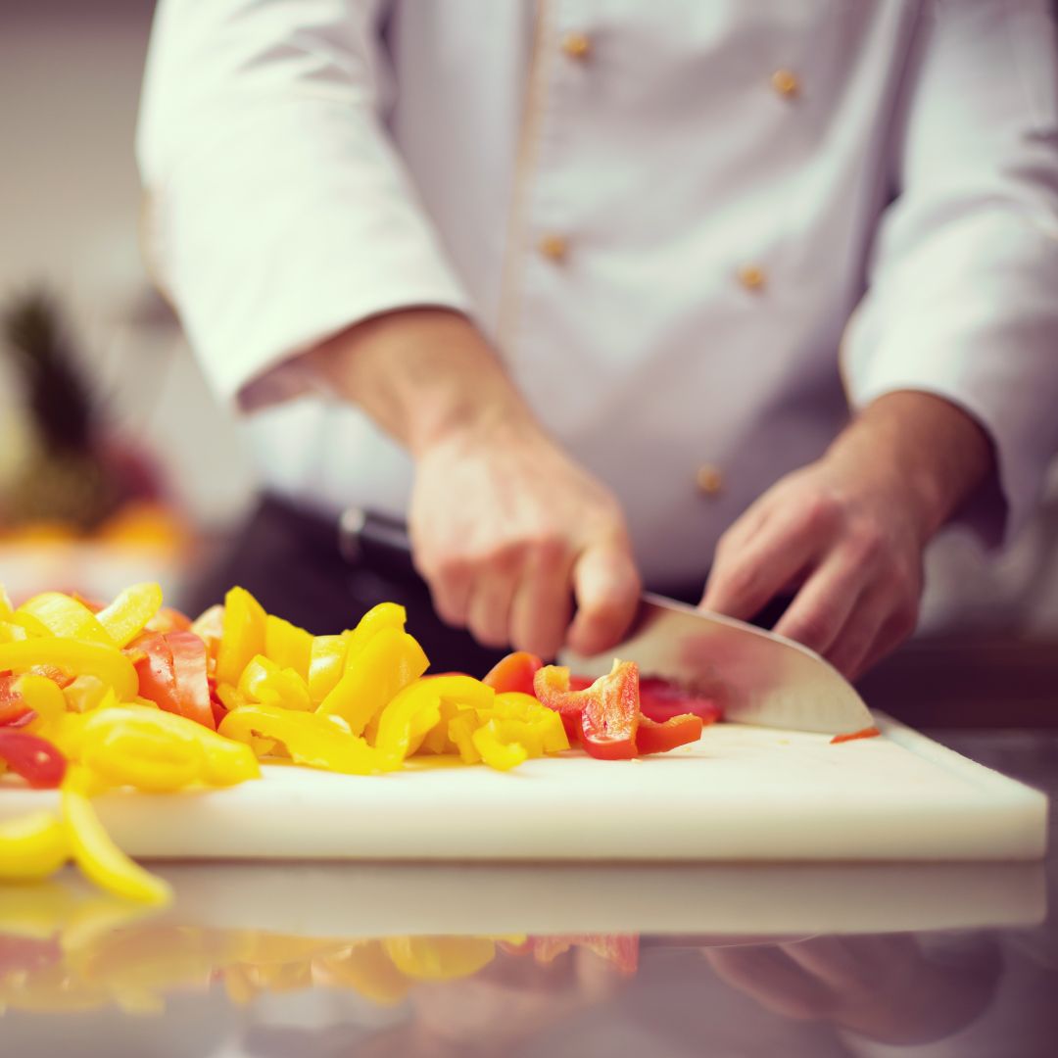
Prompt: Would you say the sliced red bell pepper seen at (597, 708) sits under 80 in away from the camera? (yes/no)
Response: Yes.

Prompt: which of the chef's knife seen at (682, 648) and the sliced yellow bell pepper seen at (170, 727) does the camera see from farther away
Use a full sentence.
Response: Looking at the chef's knife seen at (682, 648) and the sliced yellow bell pepper seen at (170, 727), the one further back is the chef's knife.

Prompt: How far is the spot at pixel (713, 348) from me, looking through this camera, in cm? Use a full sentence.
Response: The depth of the spot at pixel (713, 348) is 132.6 cm.

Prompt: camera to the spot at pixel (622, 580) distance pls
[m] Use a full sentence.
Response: Seen from the camera, the spot at pixel (622, 580) lies at a depth of 1.097 m.

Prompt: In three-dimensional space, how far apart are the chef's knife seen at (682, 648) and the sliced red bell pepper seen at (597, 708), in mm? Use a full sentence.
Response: The direct distance between the chef's knife seen at (682, 648) and the sliced red bell pepper seen at (597, 708) works out to 151 mm.

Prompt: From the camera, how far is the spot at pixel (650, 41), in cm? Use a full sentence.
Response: The camera sees the spot at pixel (650, 41) at a depth of 132.1 cm.

